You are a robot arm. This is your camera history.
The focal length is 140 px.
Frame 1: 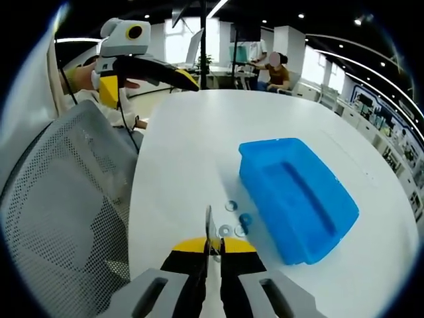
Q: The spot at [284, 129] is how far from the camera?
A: roughly 34.2 cm
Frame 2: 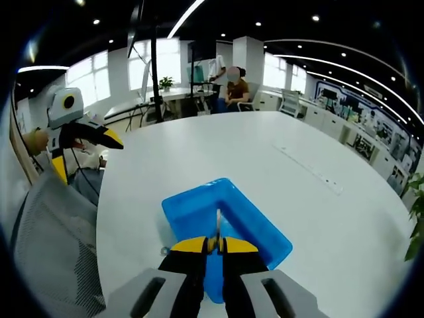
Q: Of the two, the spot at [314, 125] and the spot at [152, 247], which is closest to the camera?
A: the spot at [152, 247]
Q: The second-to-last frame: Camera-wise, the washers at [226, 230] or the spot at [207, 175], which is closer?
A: the washers at [226, 230]
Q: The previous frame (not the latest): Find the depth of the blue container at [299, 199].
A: roughly 18.1 cm
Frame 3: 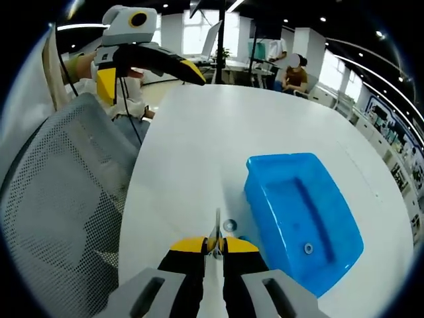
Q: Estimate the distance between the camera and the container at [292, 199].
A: roughly 17.9 cm
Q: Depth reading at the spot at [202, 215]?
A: roughly 16.3 cm
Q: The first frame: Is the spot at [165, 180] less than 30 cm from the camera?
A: yes
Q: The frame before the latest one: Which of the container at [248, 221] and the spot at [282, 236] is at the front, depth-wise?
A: the spot at [282, 236]
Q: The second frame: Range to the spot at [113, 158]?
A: roughly 39.5 cm
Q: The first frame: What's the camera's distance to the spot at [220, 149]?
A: roughly 26.3 cm
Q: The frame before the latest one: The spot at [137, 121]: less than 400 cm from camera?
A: yes
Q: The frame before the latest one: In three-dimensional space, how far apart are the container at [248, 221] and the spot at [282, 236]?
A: roughly 6.6 cm
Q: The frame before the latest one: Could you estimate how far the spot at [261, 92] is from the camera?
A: roughly 282.6 cm
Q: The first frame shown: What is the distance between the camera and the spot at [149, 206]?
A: roughly 17.1 cm
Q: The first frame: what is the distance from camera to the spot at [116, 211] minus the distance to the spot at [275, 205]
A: roughly 7.3 cm
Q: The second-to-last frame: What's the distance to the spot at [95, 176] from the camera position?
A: roughly 56.4 cm
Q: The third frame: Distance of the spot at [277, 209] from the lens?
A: roughly 16.8 cm
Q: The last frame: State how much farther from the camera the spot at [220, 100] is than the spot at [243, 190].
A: roughly 22.8 cm
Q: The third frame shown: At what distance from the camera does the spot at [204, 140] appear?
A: roughly 26.2 cm
